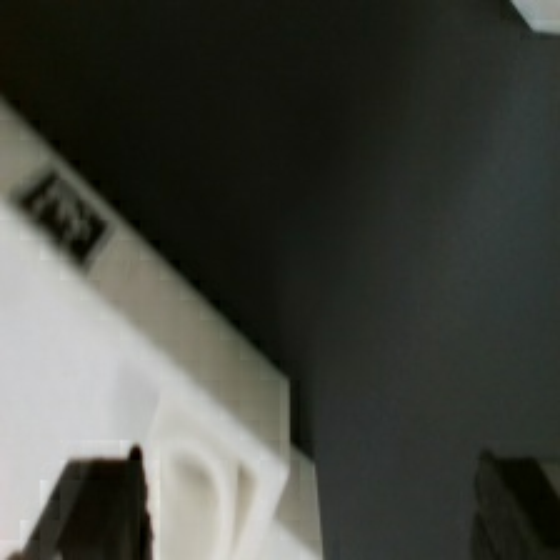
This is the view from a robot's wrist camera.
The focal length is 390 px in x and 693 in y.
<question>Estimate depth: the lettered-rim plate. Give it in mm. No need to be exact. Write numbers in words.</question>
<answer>not found</answer>
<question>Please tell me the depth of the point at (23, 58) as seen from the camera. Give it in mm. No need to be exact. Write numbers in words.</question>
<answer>one hundred thirty millimetres</answer>
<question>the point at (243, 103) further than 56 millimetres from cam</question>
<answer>yes</answer>
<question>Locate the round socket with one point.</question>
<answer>(188, 476)</answer>
